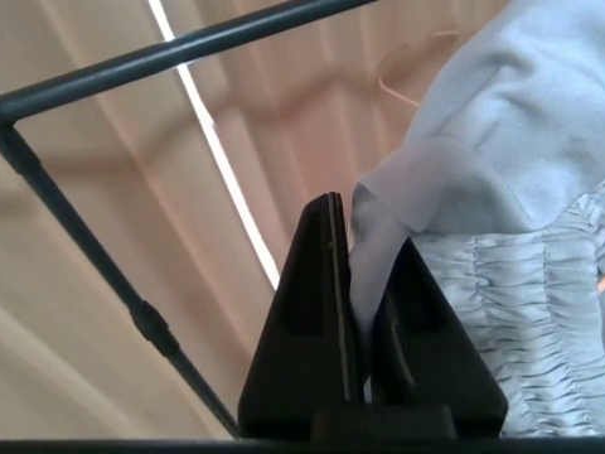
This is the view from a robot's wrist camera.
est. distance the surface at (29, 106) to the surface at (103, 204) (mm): 304
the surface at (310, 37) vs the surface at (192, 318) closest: surface at (310, 37)
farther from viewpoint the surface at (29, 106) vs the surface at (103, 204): surface at (103, 204)
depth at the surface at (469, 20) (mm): 618
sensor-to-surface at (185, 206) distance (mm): 679
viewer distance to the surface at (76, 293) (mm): 710
